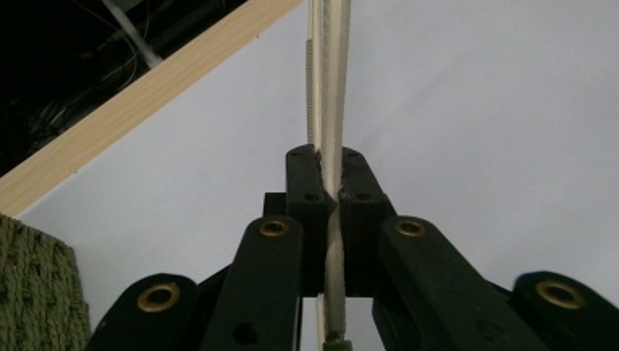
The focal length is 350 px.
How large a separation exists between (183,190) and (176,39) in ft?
4.86

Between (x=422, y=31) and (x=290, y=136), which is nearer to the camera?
(x=290, y=136)

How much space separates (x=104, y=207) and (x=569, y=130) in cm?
30.3

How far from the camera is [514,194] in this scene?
18.1cm

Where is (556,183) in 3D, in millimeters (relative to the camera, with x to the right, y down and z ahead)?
(124, 4, 179)

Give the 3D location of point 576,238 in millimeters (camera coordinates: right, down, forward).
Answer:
(122, 29, 163)

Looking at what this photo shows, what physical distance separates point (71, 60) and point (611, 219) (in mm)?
1800

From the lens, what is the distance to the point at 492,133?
203 millimetres

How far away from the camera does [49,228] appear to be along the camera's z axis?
0.26m

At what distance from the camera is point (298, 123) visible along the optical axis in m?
0.24

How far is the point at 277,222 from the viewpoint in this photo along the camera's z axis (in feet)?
0.26

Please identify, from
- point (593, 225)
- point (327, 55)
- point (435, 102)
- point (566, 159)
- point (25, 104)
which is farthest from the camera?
point (25, 104)

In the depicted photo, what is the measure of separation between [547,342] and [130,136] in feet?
1.00

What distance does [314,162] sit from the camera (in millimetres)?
108

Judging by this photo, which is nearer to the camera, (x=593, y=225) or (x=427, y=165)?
(x=593, y=225)

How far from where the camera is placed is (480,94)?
220 mm

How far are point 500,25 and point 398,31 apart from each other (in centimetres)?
6.9

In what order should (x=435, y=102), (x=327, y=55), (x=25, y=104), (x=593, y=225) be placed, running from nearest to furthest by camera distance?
(x=327, y=55) → (x=593, y=225) → (x=435, y=102) → (x=25, y=104)

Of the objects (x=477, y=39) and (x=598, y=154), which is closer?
(x=598, y=154)

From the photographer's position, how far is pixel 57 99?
4.988ft

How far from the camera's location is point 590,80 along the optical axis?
0.679 ft

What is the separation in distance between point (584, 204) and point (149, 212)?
251 mm

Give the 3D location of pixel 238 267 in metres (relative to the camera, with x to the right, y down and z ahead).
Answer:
(-0.013, 0.017, 0.065)
